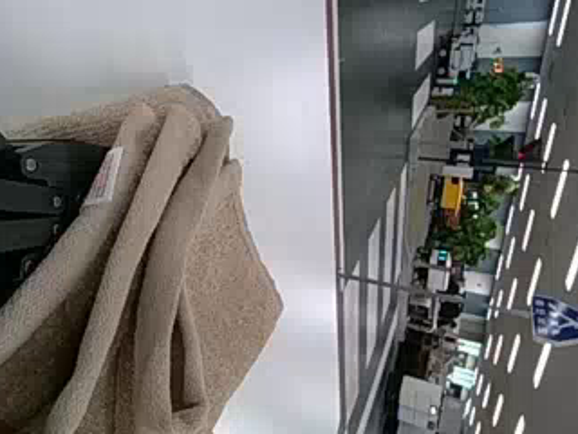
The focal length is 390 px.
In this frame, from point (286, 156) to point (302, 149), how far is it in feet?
0.13

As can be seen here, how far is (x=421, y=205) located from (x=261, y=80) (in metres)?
8.15

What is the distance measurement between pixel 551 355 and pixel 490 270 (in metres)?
6.63

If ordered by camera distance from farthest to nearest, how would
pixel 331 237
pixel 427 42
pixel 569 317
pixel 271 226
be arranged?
pixel 427 42 → pixel 569 317 → pixel 331 237 → pixel 271 226

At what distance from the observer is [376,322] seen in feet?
18.71

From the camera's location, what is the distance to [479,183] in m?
11.33

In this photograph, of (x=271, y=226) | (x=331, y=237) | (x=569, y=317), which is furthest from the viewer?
(x=569, y=317)

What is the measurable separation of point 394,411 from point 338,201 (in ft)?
19.33

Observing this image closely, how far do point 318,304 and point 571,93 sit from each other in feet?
32.61

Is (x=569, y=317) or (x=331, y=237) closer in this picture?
(x=331, y=237)

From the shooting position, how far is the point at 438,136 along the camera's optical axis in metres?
8.39

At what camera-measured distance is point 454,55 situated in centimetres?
827.9

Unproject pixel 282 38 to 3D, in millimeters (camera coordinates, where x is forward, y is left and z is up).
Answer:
(347, 6, 159)

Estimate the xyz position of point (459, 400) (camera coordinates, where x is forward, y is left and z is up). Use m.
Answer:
(9.418, -4.085, -4.397)

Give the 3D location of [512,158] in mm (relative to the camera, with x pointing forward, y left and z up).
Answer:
(6015, -3405, 899)

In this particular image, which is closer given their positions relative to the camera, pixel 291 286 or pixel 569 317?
pixel 291 286

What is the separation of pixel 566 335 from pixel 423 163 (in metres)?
5.17

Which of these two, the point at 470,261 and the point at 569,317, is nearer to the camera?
the point at 569,317

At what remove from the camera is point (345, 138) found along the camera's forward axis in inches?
135.51

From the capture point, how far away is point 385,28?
4.08 meters

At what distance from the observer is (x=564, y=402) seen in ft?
17.25

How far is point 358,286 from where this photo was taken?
4378mm

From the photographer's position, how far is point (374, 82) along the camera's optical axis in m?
4.00
